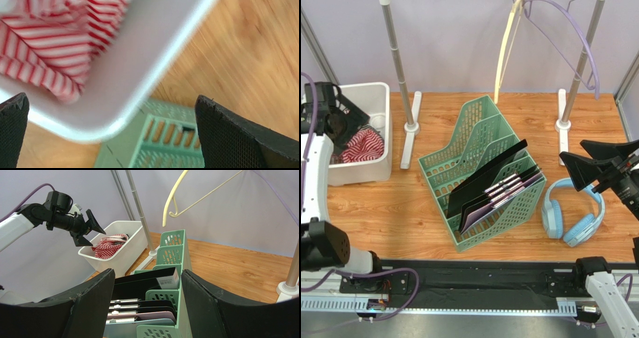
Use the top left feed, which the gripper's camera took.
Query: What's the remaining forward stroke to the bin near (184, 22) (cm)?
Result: Around 10.9cm forward.
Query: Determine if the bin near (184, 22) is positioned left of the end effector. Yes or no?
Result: no
